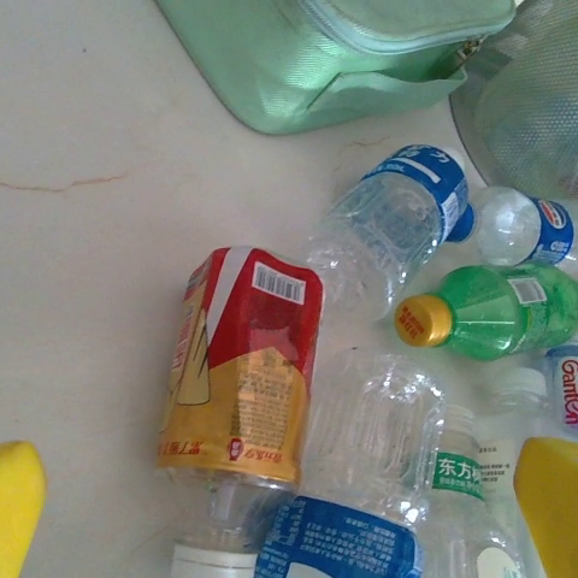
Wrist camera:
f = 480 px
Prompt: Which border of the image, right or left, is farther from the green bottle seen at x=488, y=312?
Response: Left

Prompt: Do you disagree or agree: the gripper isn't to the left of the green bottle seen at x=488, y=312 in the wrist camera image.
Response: Disagree

